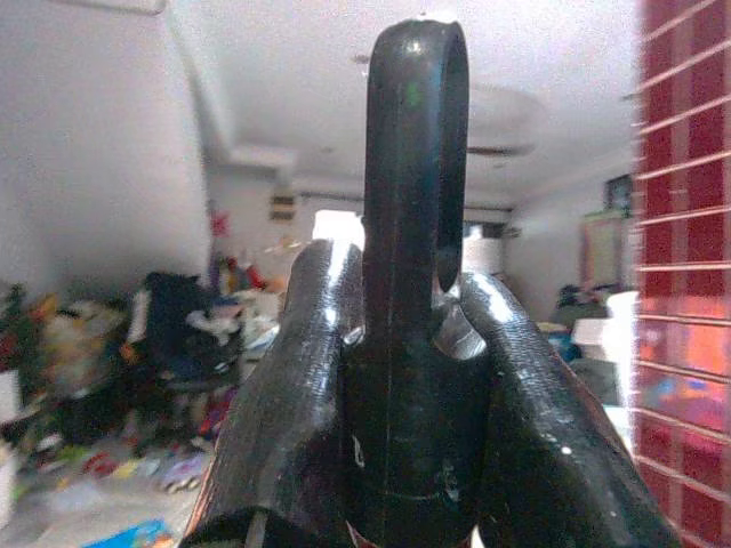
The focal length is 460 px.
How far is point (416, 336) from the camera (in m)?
0.062
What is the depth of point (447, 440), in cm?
6.3
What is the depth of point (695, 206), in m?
0.466
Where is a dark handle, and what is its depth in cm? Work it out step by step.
Position in the image: (432, 183)
Opposite edges: (410, 331), (420, 22)
Span in pixels = √((420 - 410)² + (331 - 22)²) = 309 px
Real span ≈ 4.3 cm
Distance from the camera = focal length · real span / span in pixels = 460 · 4.3 / 309 = 6.4 cm
